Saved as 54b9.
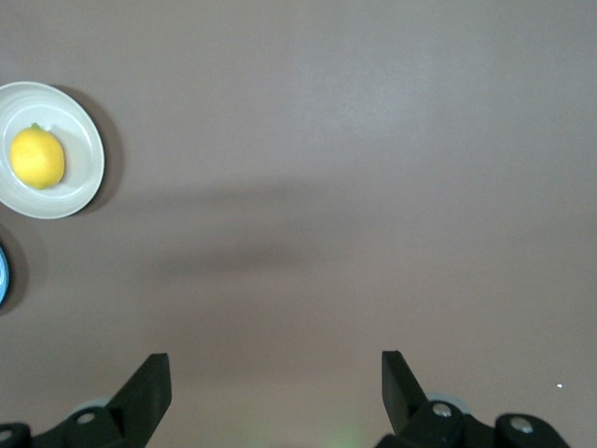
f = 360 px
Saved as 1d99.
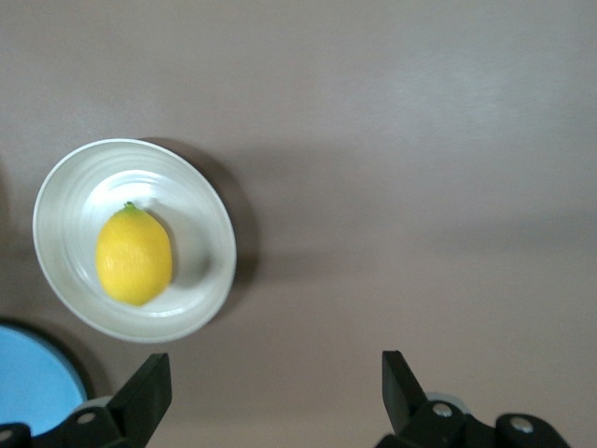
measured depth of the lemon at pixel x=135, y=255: 30.7 cm
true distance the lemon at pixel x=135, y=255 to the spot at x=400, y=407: 25.7 cm
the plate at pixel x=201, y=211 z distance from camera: 34.9 cm
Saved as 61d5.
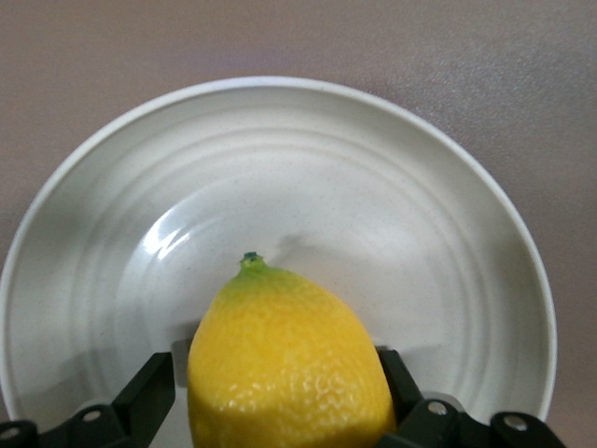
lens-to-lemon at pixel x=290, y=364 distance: 10.1 cm
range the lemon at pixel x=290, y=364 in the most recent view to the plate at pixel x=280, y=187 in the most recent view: 6.7 cm
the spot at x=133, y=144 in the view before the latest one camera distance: 33.3 cm
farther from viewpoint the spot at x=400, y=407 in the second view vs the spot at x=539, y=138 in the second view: The spot at x=539, y=138 in the second view
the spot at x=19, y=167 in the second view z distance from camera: 37.2 cm
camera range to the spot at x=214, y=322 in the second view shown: 39.4 cm
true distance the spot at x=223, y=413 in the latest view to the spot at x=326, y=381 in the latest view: 3.0 cm
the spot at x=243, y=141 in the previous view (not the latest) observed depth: 34.3 cm
